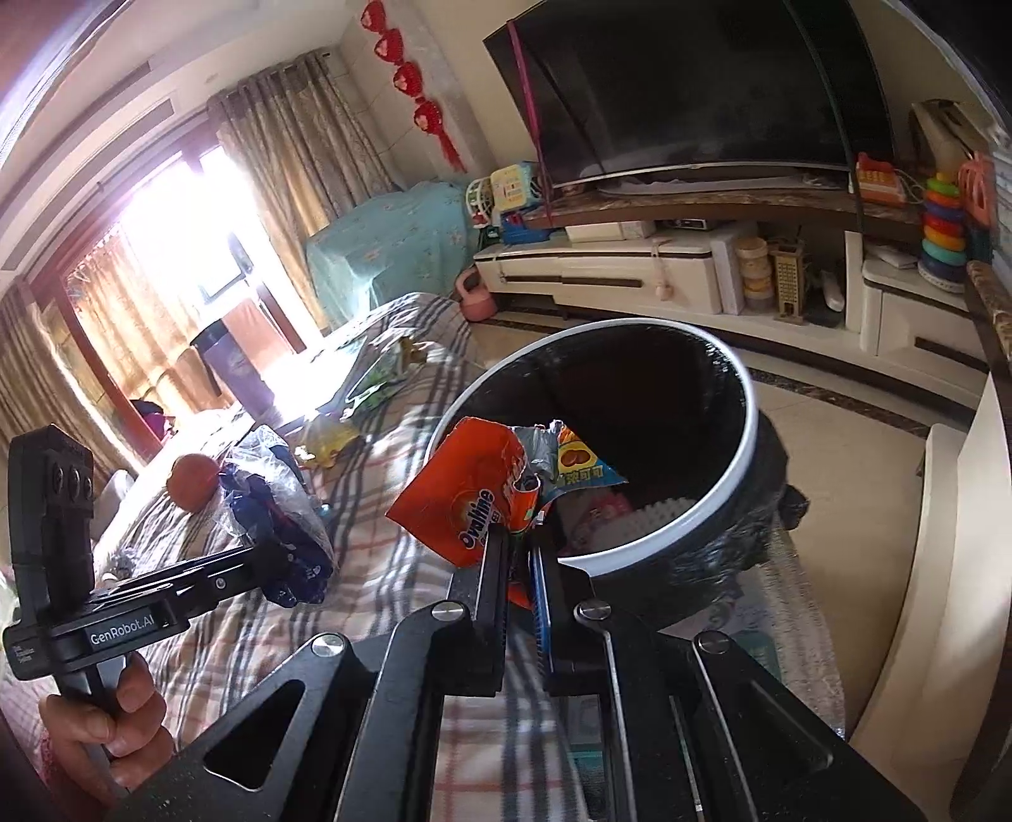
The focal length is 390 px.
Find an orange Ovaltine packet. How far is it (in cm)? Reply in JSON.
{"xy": [465, 489], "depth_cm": 12.8}
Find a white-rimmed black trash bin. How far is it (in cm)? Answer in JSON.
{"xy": [655, 395], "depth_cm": 28.2}
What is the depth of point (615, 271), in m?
1.12
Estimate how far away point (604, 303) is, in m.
1.26
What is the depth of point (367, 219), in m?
1.82
